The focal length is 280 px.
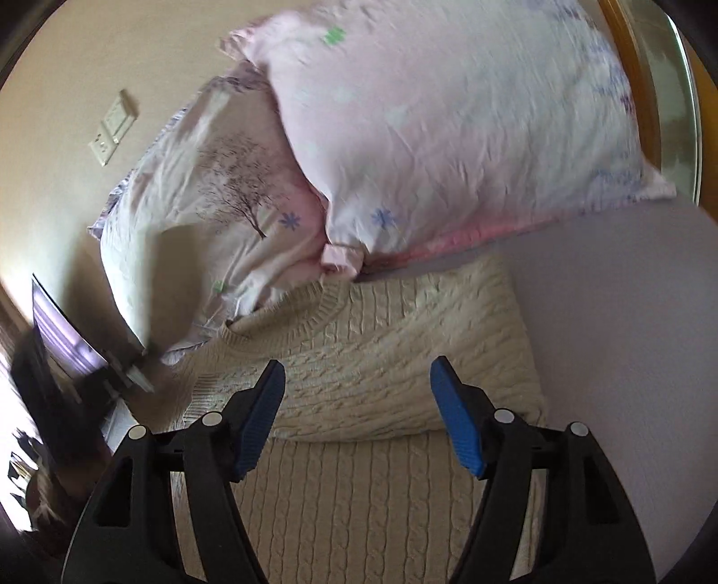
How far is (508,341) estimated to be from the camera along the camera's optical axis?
6.70 inches

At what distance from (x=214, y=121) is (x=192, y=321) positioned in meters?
0.294

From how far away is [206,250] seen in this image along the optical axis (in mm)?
324

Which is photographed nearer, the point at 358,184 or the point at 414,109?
the point at 414,109

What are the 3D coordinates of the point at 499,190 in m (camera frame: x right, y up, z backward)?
(0.133, 0.097, -0.226)

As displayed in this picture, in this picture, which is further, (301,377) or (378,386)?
(301,377)

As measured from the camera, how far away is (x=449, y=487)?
0.132m

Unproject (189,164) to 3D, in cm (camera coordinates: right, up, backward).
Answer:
(-21.4, 16.2, -27.6)

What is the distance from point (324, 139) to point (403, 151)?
80 mm

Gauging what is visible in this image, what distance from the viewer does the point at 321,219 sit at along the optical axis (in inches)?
13.65

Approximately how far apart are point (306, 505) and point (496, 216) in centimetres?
31.2

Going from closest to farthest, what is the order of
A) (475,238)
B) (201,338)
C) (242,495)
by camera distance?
(242,495) → (475,238) → (201,338)

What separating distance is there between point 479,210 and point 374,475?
249 mm

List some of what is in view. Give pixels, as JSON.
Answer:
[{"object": "pale sheet", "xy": [628, 337]}, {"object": "cream cable-knit sweater", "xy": [382, 360]}]

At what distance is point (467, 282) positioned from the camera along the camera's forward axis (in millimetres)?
241

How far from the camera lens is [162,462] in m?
0.057

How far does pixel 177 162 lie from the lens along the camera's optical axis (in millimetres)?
278

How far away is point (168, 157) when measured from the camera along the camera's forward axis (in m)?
0.282
